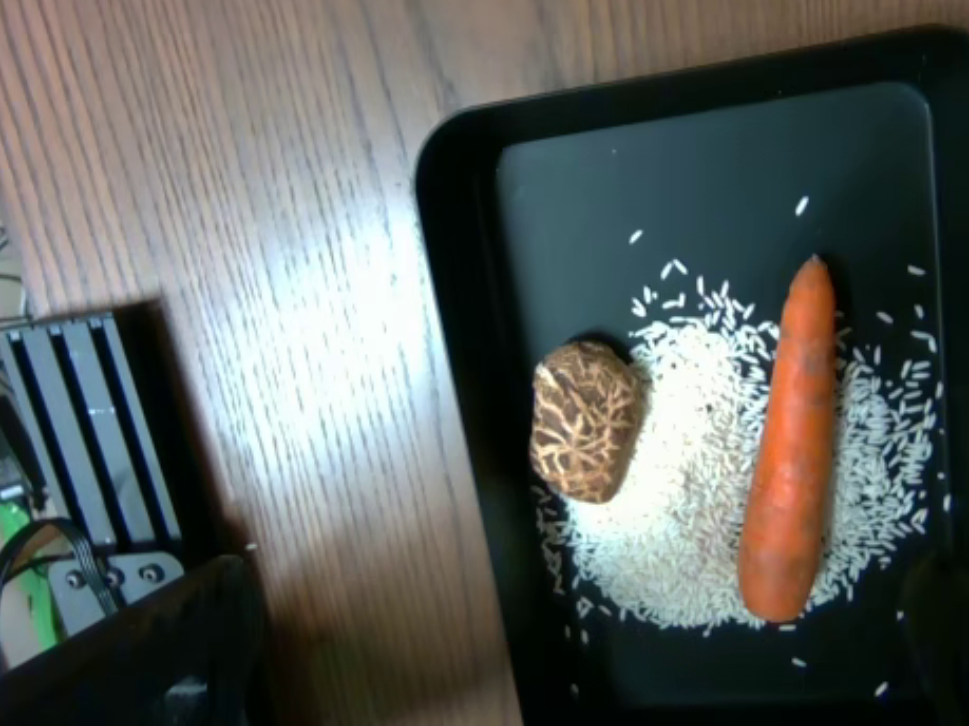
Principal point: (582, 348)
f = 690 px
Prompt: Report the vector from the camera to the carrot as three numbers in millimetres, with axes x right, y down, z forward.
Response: (73, 63, 252)

